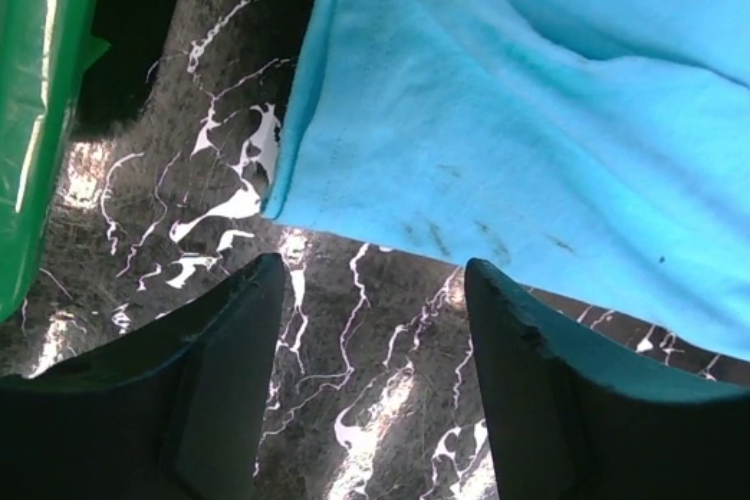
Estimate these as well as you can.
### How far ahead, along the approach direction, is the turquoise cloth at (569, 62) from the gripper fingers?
around 68 mm

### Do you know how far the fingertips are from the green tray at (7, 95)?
around 90 mm

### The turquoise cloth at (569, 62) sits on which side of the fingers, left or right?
right

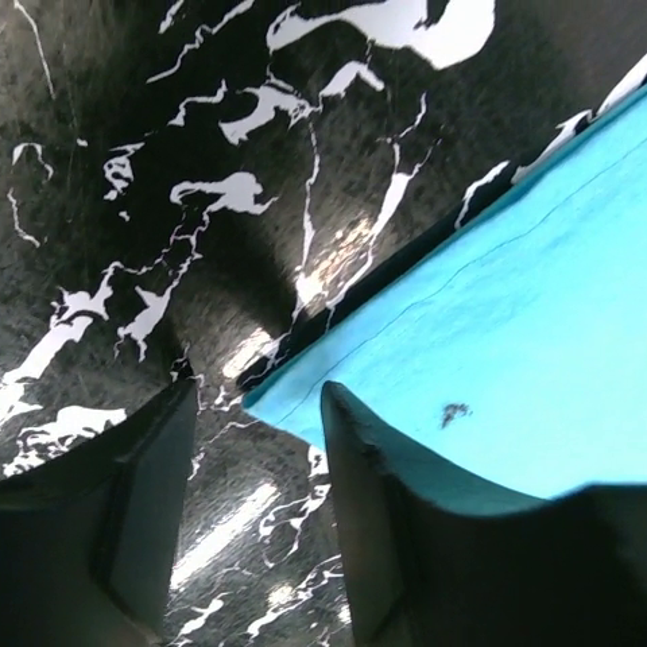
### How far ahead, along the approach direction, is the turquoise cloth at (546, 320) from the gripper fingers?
around 30 mm

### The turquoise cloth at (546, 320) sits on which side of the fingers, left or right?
right

